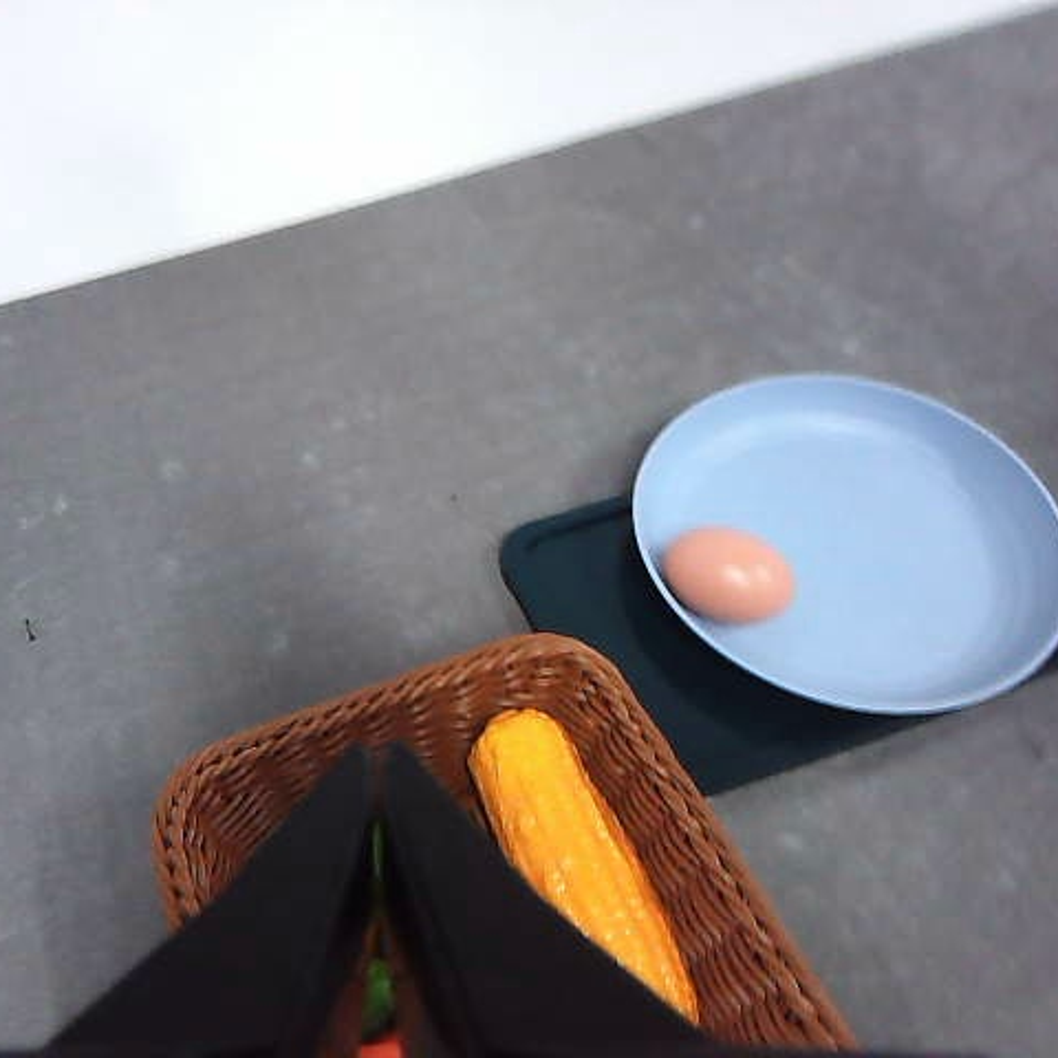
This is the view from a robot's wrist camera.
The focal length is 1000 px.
Q: The egg width (meters)? Number only.
A: 0.060
Q: From the yellow corn cob at 560,832, how far is the egg at 721,571 (meters)? Number only.
A: 0.166
Q: If you measured from the camera, would the yellow corn cob or the egg be closer?
A: yellow corn cob
